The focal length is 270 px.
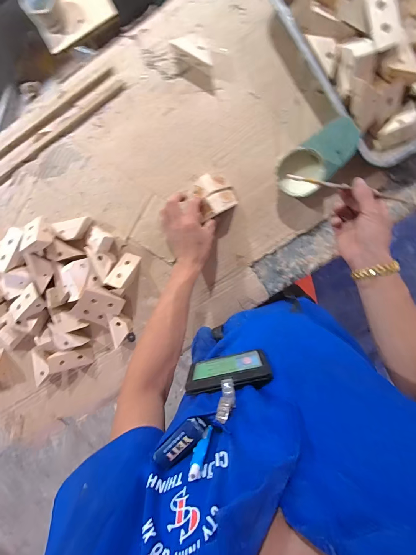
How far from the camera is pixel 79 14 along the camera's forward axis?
0.714 meters

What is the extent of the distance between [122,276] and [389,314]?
1.457 feet

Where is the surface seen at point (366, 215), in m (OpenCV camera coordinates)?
(0.226, -0.089, 0.385)

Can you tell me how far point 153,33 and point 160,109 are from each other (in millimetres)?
140

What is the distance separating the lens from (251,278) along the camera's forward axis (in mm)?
545

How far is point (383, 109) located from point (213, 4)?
1.204 feet

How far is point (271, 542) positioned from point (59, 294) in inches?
20.20

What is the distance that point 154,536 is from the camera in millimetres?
196

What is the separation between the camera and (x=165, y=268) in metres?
0.549

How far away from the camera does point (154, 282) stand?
21.94 inches

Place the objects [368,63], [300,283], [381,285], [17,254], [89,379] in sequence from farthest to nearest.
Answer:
[300,283] → [89,379] → [17,254] → [368,63] → [381,285]

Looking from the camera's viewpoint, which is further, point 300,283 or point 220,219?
point 300,283

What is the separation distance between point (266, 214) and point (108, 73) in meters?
0.409

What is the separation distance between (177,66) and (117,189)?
257 millimetres

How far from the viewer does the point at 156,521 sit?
20.4cm

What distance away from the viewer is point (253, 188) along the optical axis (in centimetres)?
52.8

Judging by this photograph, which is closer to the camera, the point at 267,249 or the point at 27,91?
the point at 267,249

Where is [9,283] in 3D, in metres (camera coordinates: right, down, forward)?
(-0.391, 0.012, 0.534)

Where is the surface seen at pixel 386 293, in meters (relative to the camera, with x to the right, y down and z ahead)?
(0.249, 0.023, 0.377)

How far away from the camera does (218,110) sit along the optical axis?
20.33 inches

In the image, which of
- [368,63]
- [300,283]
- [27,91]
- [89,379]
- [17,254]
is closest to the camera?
[368,63]

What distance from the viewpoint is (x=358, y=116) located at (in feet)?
1.542
